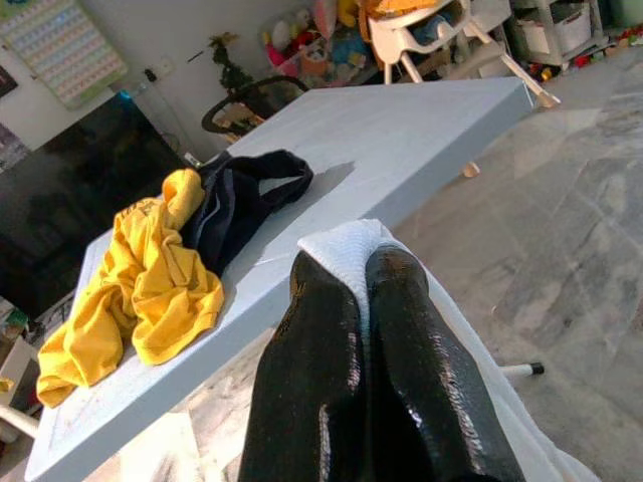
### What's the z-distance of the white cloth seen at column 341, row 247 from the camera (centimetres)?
8.4

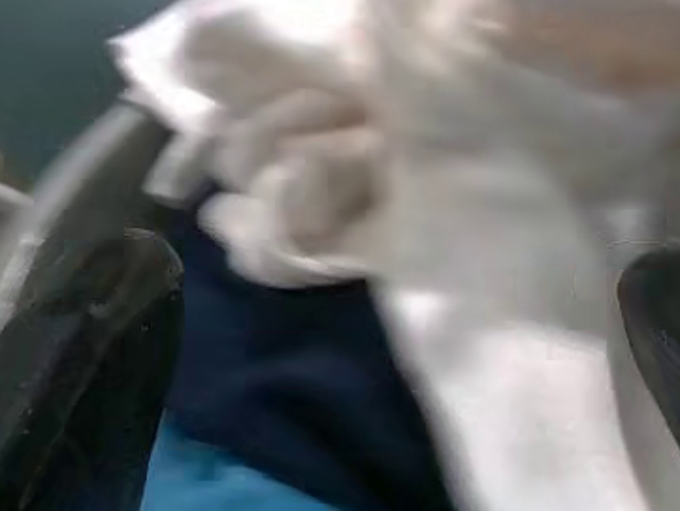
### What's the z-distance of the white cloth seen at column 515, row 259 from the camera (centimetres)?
12.6

